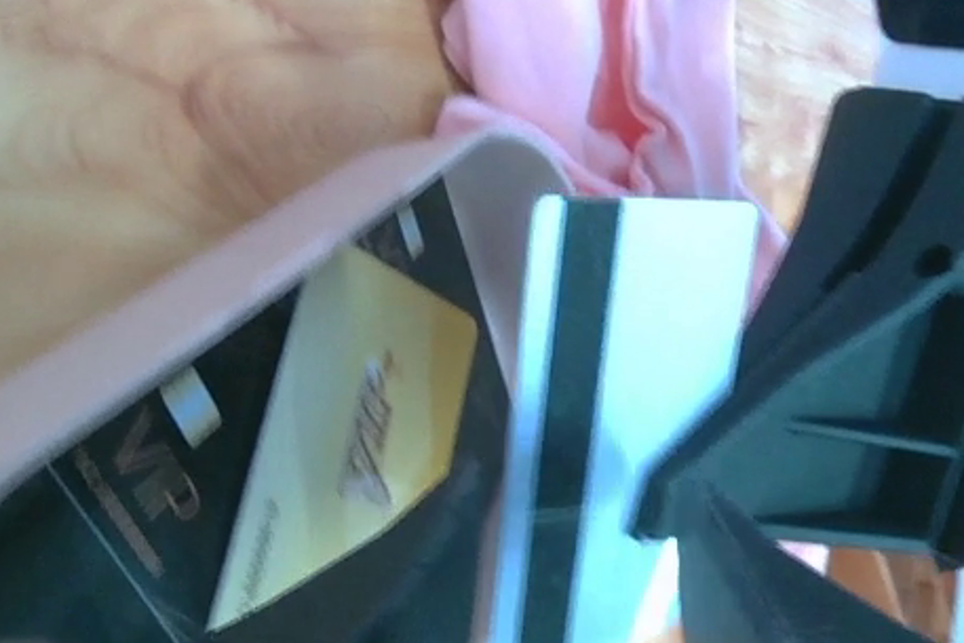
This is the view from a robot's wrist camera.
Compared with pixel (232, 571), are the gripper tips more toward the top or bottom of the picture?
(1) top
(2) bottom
1
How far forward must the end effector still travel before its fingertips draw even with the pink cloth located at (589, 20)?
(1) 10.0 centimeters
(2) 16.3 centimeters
2
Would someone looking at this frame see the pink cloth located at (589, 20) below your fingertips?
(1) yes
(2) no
2
